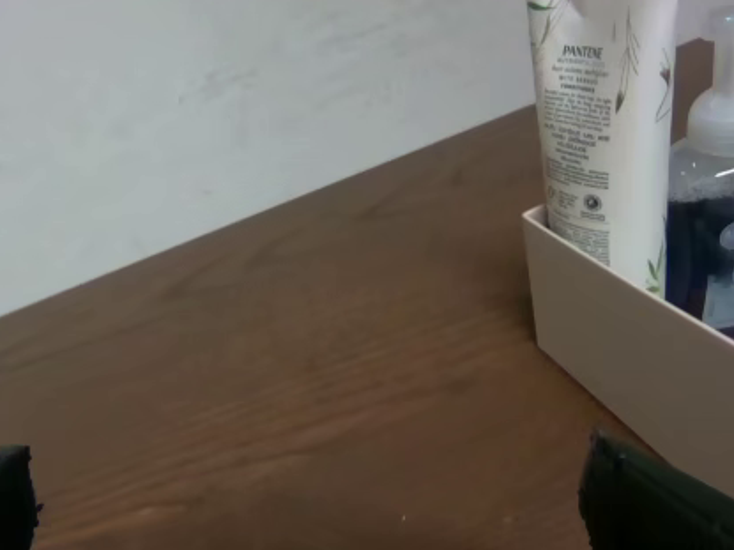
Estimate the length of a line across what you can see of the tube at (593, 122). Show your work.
Real size ≈ 5.2 cm
Opposite edges: (540, 122), (671, 122)
Size in pixels = 671 - 540 = 131 px
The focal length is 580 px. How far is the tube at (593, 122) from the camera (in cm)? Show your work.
Depth = focal length · real size / size in pixels = 580 · 5.2 / 131 = 23.0 cm
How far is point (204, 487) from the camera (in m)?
0.33
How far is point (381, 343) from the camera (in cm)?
39.2
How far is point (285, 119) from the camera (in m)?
0.59
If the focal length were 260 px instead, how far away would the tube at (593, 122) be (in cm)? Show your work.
Depth = focal length · real size / size in pixels = 260 · 5.2 / 131 = 10.3 cm
